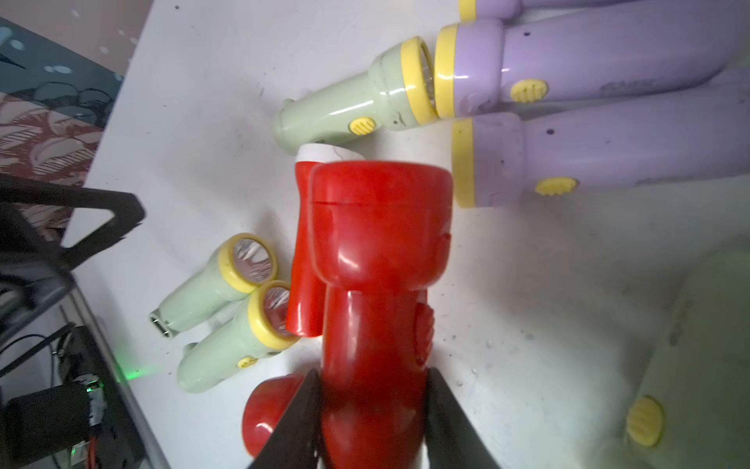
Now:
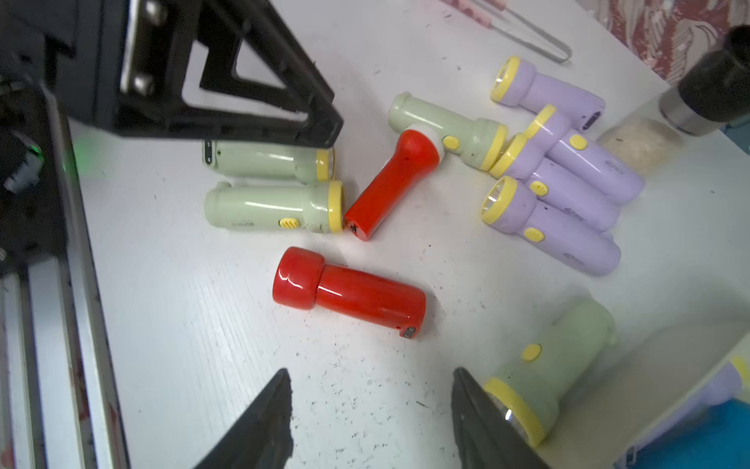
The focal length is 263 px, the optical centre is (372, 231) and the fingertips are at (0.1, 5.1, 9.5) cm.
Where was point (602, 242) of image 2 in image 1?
[717, 99]
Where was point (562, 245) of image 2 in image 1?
[625, 170]
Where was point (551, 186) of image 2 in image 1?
[549, 69]
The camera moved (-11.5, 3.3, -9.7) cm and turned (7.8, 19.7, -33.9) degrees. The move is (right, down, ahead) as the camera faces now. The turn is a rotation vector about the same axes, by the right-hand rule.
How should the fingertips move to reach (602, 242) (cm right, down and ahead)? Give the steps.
Match in image 1: (717, 99)
Lens distortion: small, but non-square pixels can throw off triangulation
Depth ≈ 23.6 cm
Right of the camera = (x - centre x) * depth / focal length = (602 - 372) * 23.6 / 263 = 20.6 cm
Down from the camera = (y - centre y) * depth / focal length = (242 - 231) * 23.6 / 263 = 1.0 cm
Offset = (right, down, depth) - fingertips = (20.6, 1.0, 23.6) - (0.1, 5.1, 9.5) = (20.5, -4.1, 14.1) cm
Between the fingers? no
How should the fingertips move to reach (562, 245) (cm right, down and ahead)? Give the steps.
Match in image 1: (625, 170)
Lens distortion: small
With the camera's turn undone = (625, 170) rotated by (-7.8, -19.7, 33.9) degrees = (479, 311)
Disparity in x = 479 - 562 = -83 px
Pixels from centre = 479 - 372 = 107 px
Depth = (focal length * move right - pixels from centre * move ahead) / disparity = (263 * (-11.5) - 107 * (-9.7)) / (-83) = (-3024.5 - (-1037.9)) / (-83) = -1986.6 / (-83) = 23.9 cm
Right of the camera = (x - centre x) * depth / focal length = (562 - 372) * 23.9 / 263 = 17.3 cm
Down from the camera = (y - centre y) * depth / focal length = (245 - 231) * 23.9 / 263 = 1.3 cm
Offset = (right, down, depth) - fingertips = (17.3, 1.3, 23.9) - (0.1, 5.1, 9.5) = (17.2, -3.8, 14.4) cm
Between the fingers? no
